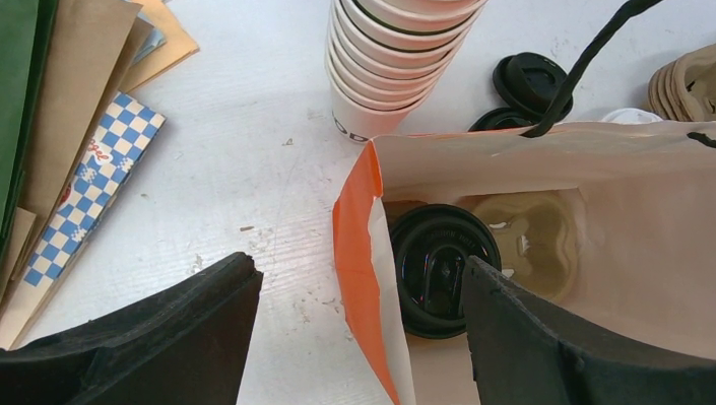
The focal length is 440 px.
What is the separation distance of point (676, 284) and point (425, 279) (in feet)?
0.559

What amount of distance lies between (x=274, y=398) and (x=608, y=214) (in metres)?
0.325

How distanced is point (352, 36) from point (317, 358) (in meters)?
0.277

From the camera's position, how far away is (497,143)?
0.185 metres

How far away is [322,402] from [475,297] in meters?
0.310

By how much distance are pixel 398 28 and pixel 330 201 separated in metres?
0.218

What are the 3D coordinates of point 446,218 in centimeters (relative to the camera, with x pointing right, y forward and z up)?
(5.7, 28.3, -1.1)

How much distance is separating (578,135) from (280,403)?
0.332m

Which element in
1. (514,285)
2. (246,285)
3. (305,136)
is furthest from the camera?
(305,136)

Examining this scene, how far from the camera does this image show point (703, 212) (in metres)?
0.259

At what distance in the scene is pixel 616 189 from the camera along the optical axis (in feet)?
1.101

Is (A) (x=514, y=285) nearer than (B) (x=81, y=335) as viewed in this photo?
No

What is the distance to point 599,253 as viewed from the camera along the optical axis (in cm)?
36.8

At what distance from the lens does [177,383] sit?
0.090 m

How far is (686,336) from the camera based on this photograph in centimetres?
27.4

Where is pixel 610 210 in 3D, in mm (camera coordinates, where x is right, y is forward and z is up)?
(205, 347, -7)

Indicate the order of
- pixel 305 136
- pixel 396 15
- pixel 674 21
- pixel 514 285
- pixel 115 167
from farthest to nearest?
pixel 674 21
pixel 305 136
pixel 115 167
pixel 396 15
pixel 514 285

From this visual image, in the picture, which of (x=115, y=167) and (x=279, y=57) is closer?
(x=115, y=167)

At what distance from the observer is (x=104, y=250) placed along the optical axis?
15.49 inches

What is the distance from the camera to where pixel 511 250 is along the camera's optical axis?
423mm

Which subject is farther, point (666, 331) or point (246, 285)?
point (666, 331)

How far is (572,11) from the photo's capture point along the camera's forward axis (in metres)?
0.504

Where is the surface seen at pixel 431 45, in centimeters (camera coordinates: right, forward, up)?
(4.1, 24.8, 8.9)
